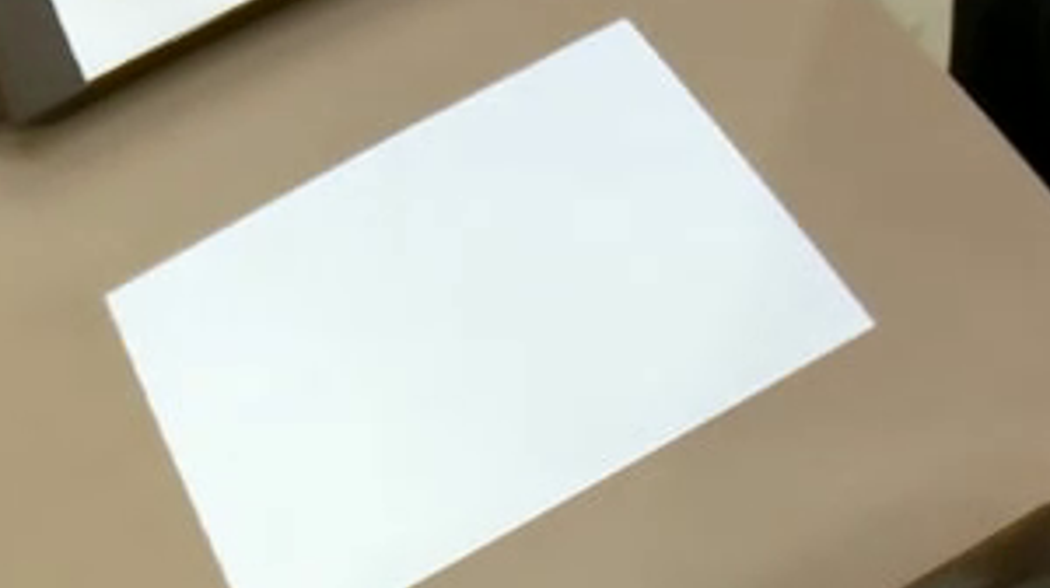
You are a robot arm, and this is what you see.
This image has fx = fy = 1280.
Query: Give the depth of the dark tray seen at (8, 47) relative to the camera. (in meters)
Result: 0.613 m
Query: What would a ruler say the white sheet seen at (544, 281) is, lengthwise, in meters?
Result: 0.258 m
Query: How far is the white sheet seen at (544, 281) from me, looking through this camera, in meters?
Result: 0.497 m
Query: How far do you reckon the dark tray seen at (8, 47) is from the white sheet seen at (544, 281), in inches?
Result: 12.5 in
